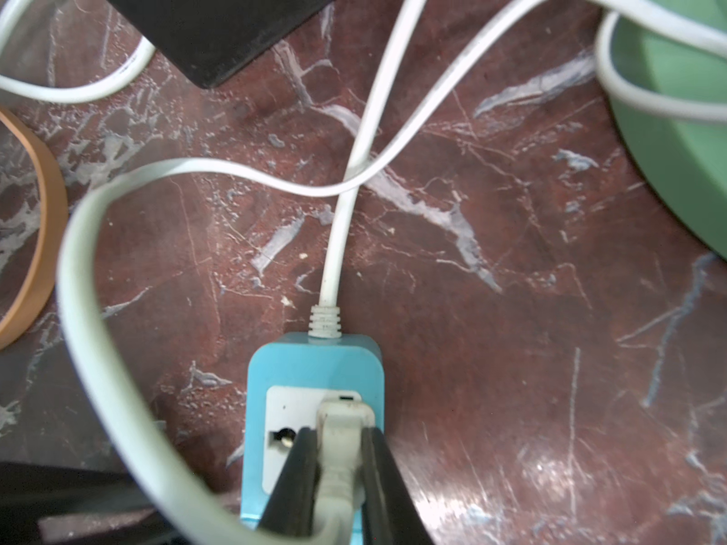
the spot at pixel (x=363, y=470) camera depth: 0.08 metres
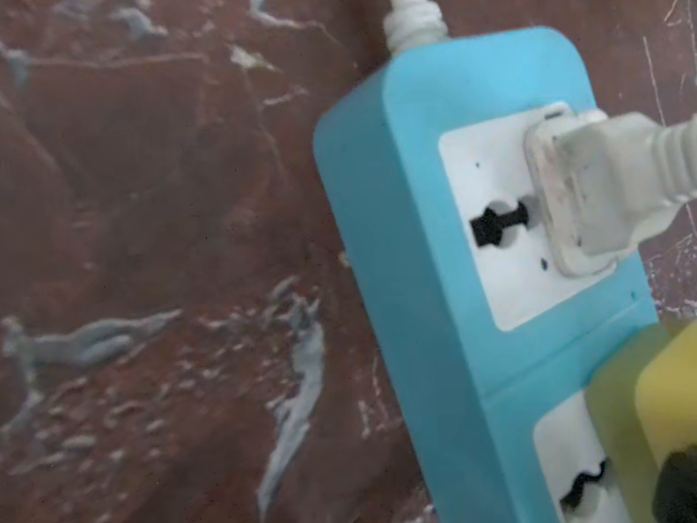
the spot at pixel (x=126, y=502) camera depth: 0.10 metres
